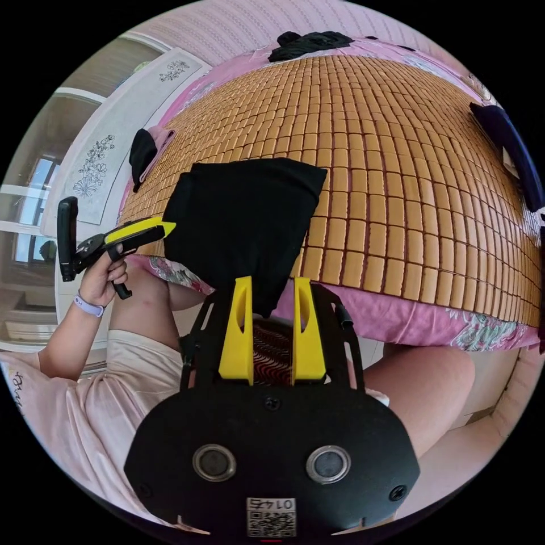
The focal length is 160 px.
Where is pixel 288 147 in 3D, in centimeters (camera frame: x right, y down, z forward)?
(2.3, -20.0, 19.8)

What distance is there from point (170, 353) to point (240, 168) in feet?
1.161

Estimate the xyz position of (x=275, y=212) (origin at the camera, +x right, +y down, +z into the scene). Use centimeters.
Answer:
(0.2, -7.7, 18.1)

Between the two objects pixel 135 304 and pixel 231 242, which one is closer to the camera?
pixel 231 242

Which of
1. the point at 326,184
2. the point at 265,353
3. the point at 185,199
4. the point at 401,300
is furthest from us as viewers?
the point at 265,353

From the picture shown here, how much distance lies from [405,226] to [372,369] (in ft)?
0.601

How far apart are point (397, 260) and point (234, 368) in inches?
6.89

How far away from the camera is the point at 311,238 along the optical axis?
0.575 ft

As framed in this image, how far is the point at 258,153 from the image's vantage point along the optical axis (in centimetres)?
21.7

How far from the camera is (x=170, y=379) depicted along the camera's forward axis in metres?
0.209

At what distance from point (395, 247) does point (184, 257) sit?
288 mm

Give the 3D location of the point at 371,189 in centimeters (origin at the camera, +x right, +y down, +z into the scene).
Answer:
(11.6, -10.3, 15.1)

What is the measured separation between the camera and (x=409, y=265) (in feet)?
0.428

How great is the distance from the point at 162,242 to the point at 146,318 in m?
0.176

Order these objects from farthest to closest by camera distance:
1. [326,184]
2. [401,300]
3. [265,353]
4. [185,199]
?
1. [265,353]
2. [185,199]
3. [326,184]
4. [401,300]

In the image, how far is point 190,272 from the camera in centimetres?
27.0

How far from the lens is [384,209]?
0.474ft

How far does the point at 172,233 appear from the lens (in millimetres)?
240

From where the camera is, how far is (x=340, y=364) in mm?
60

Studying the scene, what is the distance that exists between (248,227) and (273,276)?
2.76 inches

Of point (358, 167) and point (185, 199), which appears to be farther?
point (185, 199)

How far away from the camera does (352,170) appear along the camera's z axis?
16.1cm

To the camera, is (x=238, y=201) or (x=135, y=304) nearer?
(x=238, y=201)
